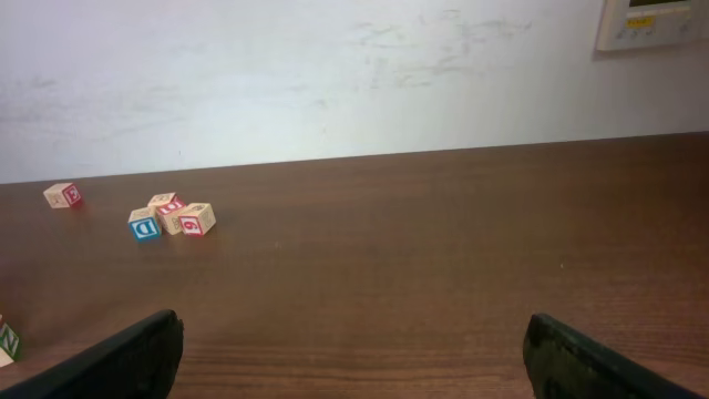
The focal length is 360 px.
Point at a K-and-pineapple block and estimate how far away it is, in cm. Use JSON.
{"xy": [144, 223], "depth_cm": 45.2}
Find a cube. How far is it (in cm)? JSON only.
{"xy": [197, 220], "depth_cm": 44.4}
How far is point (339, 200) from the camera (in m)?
0.499
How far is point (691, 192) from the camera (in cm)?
43.0
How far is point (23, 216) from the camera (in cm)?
55.1
